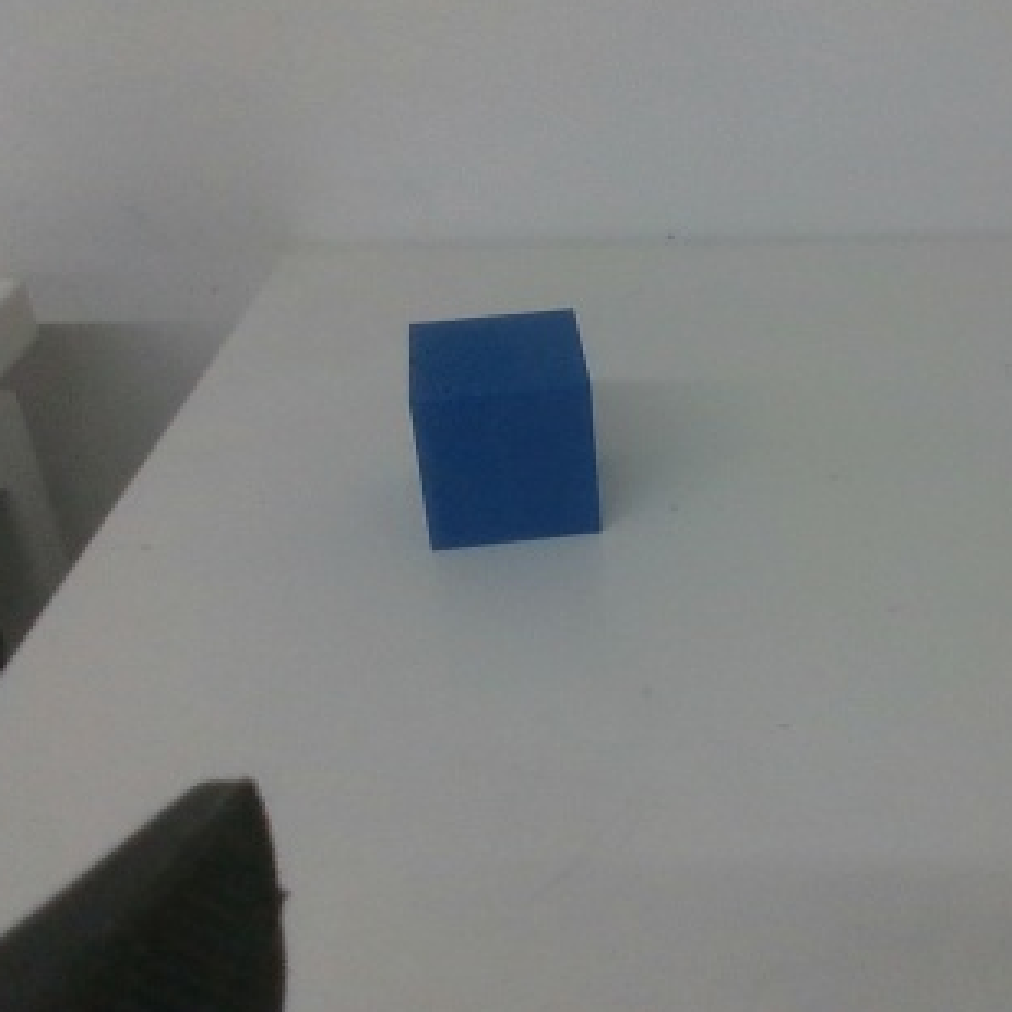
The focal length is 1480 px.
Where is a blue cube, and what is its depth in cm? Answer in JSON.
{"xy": [499, 368], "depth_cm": 43.8}
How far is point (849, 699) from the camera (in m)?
0.384
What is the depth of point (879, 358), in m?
0.552
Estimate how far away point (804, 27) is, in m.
0.602
